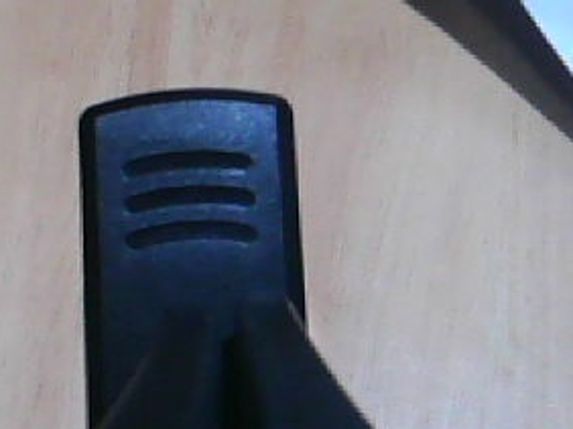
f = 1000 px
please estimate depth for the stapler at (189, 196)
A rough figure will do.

6in.

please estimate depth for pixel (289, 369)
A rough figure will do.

4in.

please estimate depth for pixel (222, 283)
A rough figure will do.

6in.

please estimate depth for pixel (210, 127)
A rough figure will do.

6in.

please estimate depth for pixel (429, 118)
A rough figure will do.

10in.

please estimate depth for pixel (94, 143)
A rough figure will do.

6in.

